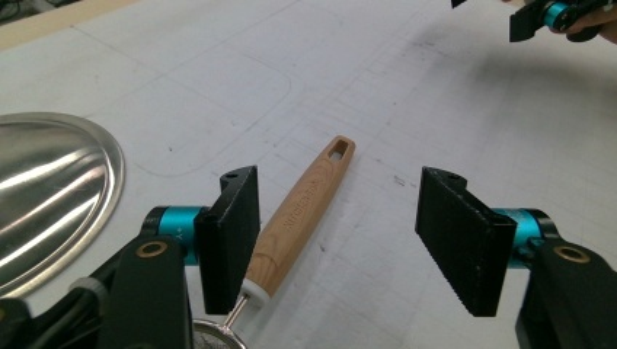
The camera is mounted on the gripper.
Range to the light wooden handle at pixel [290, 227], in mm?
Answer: approximately 165 mm
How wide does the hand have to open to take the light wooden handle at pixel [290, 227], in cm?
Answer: approximately 2.3 cm
